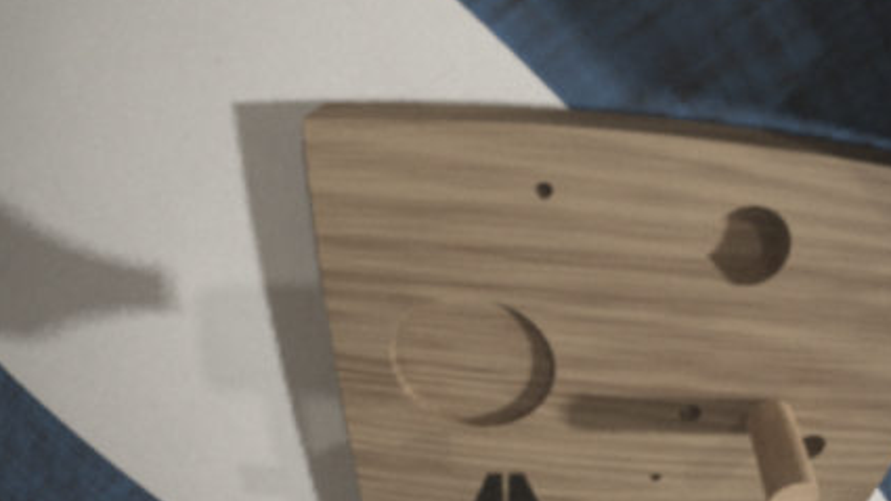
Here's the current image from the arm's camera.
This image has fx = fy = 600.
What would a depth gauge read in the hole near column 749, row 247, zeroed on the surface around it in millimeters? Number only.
11
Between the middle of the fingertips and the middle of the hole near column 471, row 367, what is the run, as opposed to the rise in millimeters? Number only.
19
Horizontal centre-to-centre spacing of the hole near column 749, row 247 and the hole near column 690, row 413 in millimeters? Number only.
62
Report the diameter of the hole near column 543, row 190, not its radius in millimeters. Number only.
5
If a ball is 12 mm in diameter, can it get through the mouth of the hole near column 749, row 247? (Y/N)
Y
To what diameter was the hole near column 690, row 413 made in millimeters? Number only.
8
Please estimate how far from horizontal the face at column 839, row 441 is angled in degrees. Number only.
0
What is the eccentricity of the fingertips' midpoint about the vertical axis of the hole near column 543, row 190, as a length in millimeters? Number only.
52
